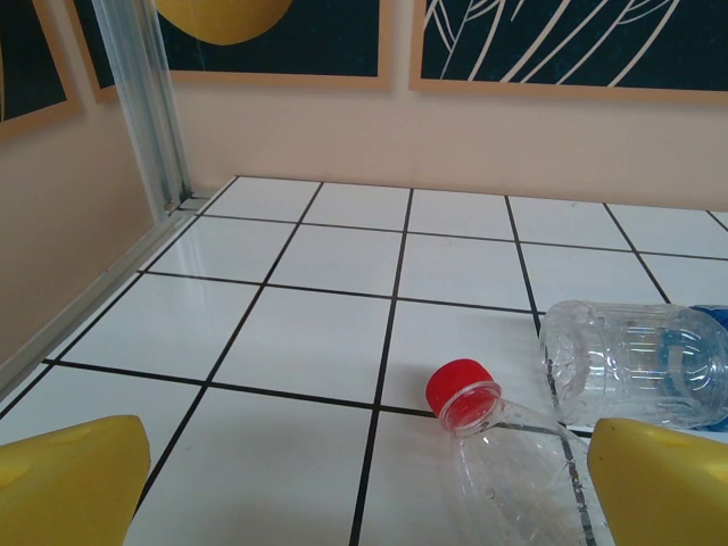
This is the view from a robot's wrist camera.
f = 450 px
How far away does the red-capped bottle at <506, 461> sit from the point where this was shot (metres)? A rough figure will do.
approx. 0.22 metres

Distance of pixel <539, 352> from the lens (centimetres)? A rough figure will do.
approx. 28 centimetres

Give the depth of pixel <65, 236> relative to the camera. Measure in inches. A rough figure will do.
approx. 15 inches

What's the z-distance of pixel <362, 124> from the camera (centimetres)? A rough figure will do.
approx. 47 centimetres

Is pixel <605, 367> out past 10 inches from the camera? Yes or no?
no

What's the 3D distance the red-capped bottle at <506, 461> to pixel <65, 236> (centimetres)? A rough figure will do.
approx. 38 centimetres

